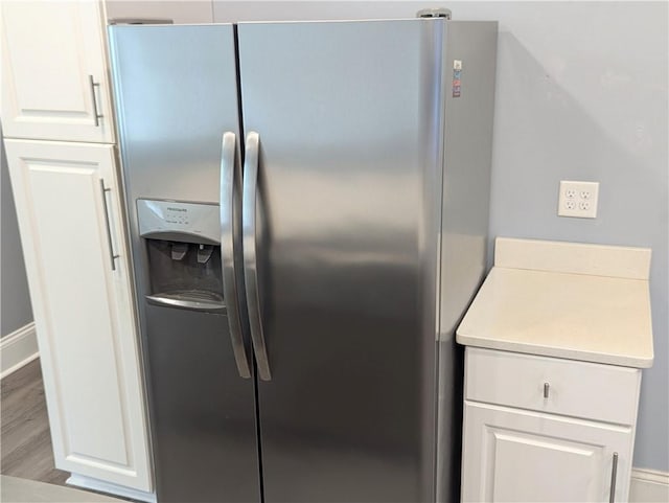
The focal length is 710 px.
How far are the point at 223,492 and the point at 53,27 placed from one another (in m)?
1.38

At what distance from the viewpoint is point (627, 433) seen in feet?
5.55

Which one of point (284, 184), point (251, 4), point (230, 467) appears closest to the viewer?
point (284, 184)

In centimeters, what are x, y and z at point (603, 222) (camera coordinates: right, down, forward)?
(81, -9, 213)

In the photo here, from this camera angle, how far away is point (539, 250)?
2.20 m

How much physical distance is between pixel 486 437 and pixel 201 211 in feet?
3.09

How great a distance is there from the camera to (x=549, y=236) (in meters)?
2.20

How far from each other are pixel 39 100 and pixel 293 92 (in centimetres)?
89

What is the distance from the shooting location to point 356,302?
1681 millimetres

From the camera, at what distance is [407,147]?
5.03 feet

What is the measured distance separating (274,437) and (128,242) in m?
0.72

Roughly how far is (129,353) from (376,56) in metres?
1.25

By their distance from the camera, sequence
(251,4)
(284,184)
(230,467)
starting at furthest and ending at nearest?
(251,4)
(230,467)
(284,184)

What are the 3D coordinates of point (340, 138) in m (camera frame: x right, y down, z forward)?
(0.01, -0.25, 1.58)

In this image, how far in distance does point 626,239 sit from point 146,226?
1.39 m

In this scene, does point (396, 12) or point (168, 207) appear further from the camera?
point (396, 12)

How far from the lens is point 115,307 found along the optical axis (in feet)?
7.12

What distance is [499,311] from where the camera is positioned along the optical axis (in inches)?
75.7

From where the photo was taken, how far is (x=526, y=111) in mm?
2127

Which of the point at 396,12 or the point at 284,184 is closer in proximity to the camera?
the point at 284,184

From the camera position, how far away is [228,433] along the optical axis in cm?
195

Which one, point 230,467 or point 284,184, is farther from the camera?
point 230,467

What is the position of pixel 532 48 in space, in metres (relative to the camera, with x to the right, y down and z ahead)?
(0.58, -0.59, 2.07)
